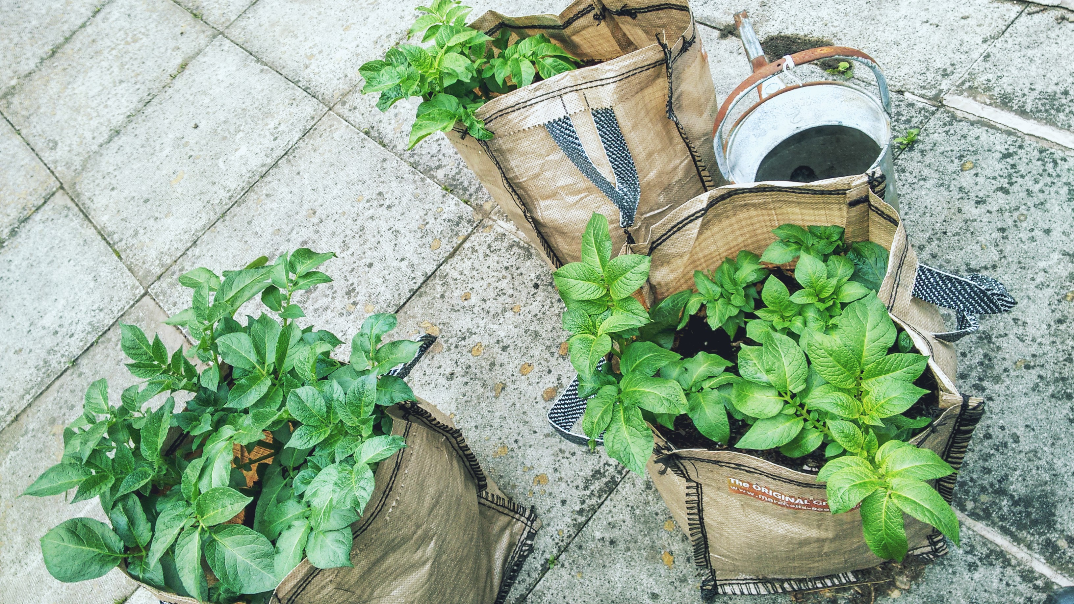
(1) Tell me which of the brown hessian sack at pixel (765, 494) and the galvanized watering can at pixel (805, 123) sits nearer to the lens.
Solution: the brown hessian sack
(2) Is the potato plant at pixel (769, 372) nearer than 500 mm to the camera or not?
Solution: Nope.
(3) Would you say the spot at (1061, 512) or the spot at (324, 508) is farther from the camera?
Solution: the spot at (1061, 512)
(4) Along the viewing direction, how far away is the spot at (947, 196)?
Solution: 1324 mm, roughly.
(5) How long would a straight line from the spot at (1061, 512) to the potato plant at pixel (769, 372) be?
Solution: Straight line: 489 mm.
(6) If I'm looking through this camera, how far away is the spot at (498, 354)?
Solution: The spot at (498, 354) sits about 1433 mm away.
